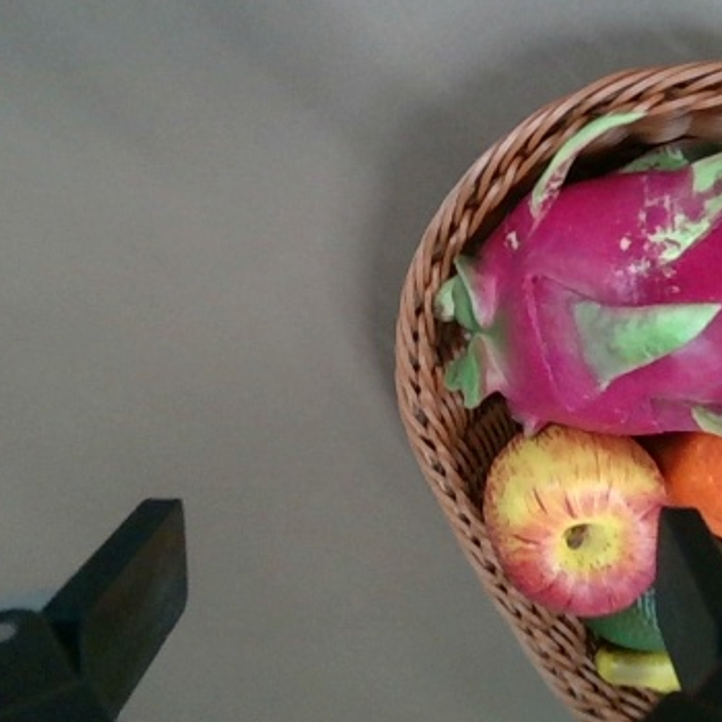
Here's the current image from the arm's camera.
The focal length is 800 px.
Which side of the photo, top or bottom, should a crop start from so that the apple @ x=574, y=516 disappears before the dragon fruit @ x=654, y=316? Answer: Bottom
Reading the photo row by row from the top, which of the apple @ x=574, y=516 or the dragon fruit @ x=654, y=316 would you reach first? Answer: The dragon fruit
